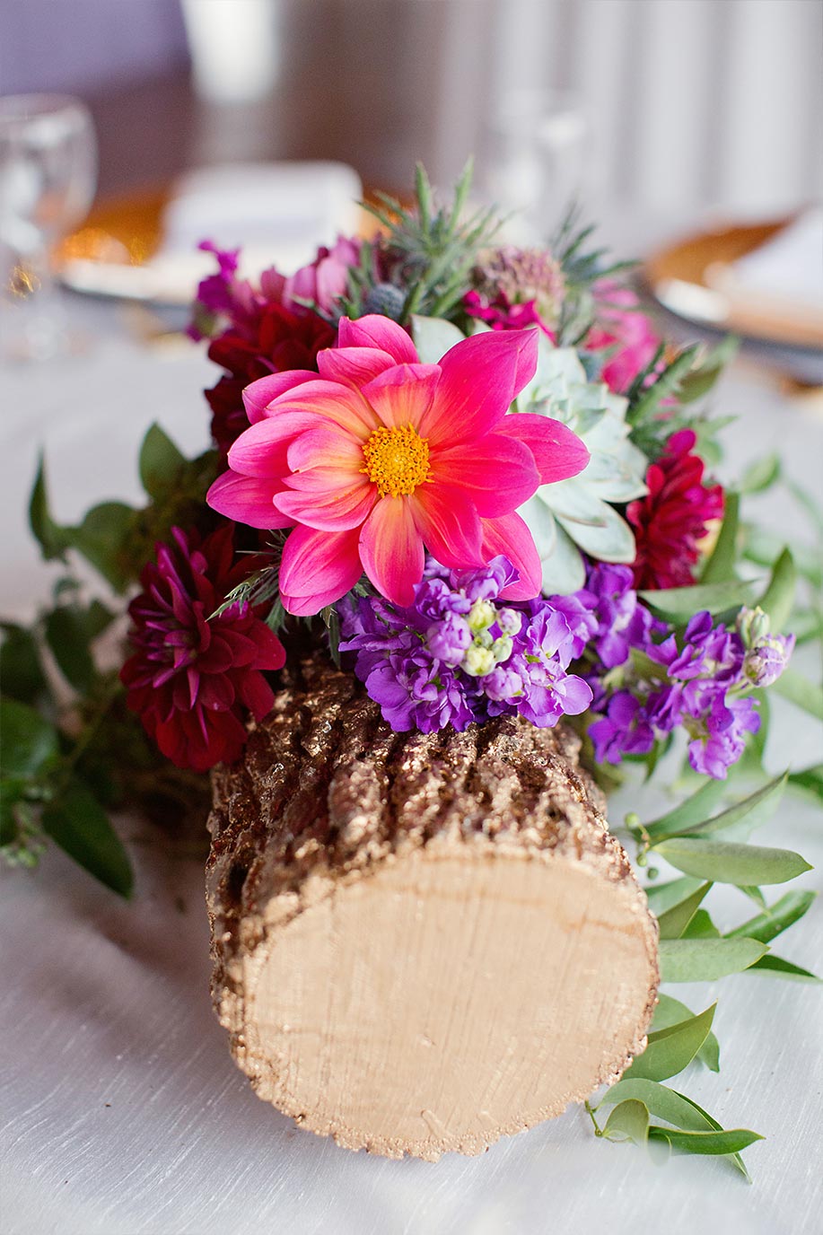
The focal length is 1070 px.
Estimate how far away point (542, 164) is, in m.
1.170
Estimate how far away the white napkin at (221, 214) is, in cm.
110.8
